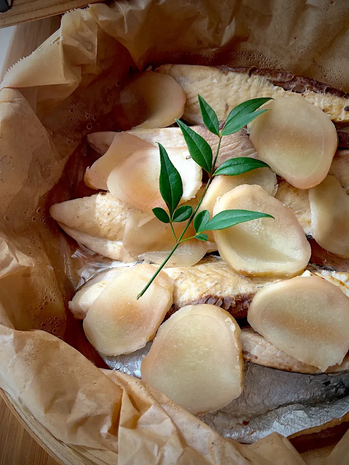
the round ginger slice at (197, 359) width, estimated ... 4.3 centimeters
the green leaf sprig width, estimated ... 5.4 centimeters
the green leaf sprig major axis length ... 9.4 centimeters
the thin green stem at (187, 225) maximum length ... 7.4 centimeters
sensor-to-round ginger slice at (197, 359) distance ... 19.2 centimeters
